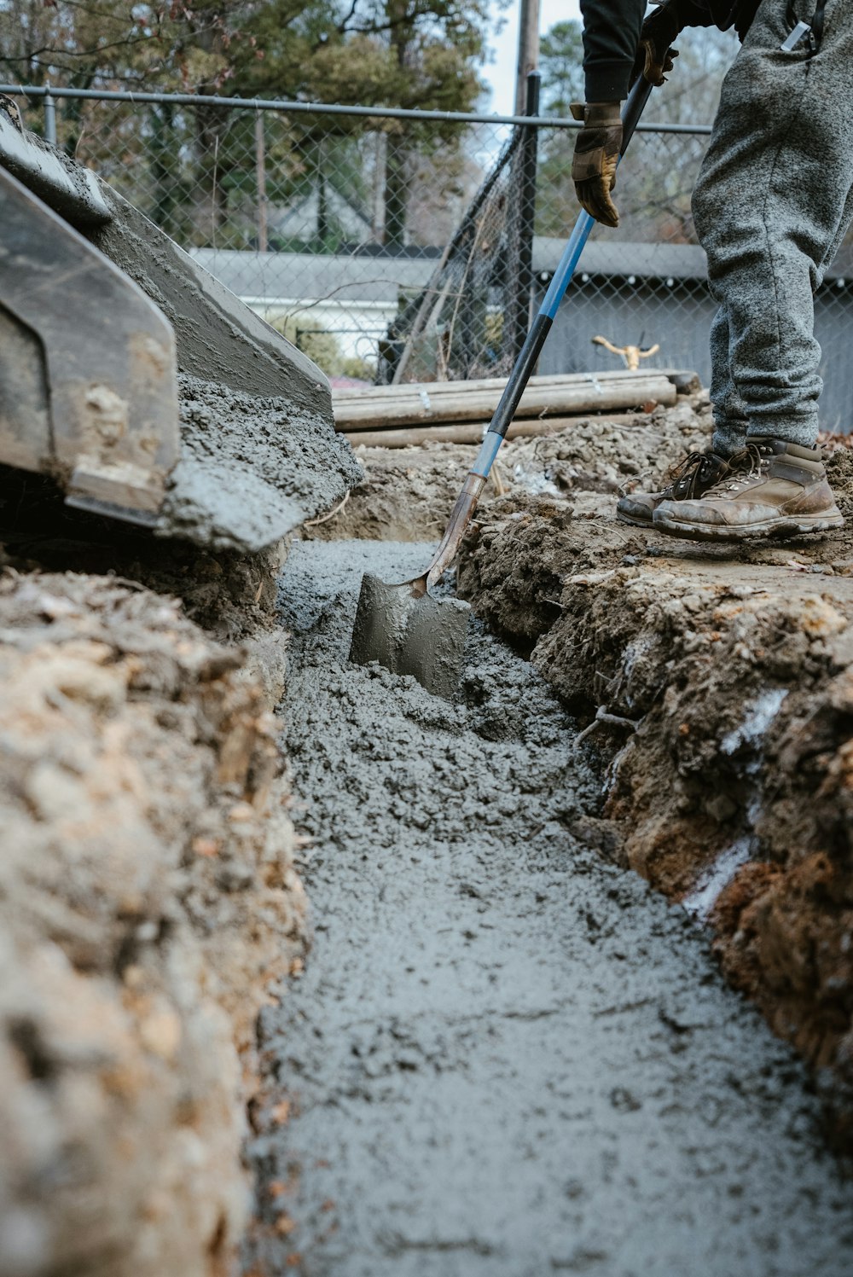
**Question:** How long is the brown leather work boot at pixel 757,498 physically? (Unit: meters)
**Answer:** 0.295 meters

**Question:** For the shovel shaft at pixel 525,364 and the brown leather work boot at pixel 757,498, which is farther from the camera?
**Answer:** the shovel shaft

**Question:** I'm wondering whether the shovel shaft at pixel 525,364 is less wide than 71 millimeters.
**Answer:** yep

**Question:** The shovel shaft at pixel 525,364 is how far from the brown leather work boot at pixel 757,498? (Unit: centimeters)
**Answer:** 55.9 centimeters

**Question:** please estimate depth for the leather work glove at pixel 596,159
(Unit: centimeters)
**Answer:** 181.8 centimeters

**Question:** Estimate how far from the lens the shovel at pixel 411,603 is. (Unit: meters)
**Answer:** 1.893 meters

